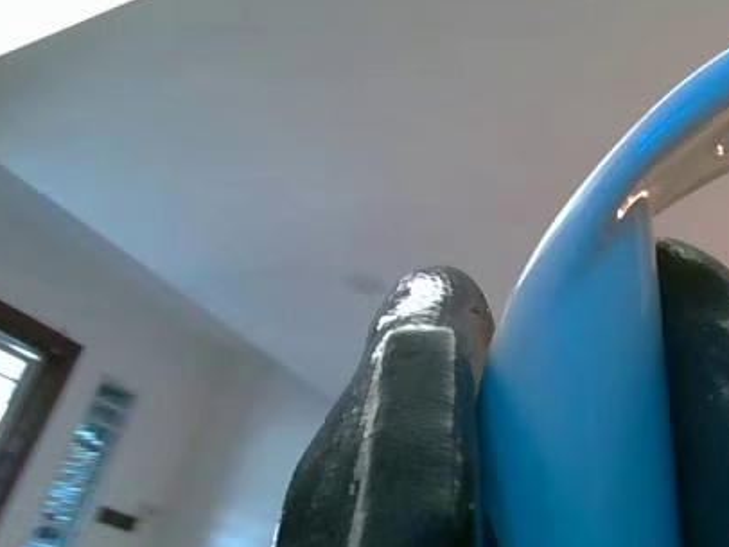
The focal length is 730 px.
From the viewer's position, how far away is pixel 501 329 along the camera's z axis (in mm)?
75

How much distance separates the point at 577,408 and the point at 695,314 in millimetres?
15

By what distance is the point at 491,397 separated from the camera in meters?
0.07

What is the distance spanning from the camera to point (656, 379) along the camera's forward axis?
0.227 ft

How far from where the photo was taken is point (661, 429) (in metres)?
0.07

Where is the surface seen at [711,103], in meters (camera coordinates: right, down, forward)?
(0.036, -0.018, 0.071)

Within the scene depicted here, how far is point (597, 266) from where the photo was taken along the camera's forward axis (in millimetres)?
72

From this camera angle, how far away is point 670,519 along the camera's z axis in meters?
0.07

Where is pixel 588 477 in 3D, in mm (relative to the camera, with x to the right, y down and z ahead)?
(21, 19, 67)

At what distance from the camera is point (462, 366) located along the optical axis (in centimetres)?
7.0

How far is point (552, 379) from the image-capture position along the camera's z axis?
69 millimetres

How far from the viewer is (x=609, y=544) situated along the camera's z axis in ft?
0.21

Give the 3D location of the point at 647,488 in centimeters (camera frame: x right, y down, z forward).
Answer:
(2.7, 2.0, 6.7)
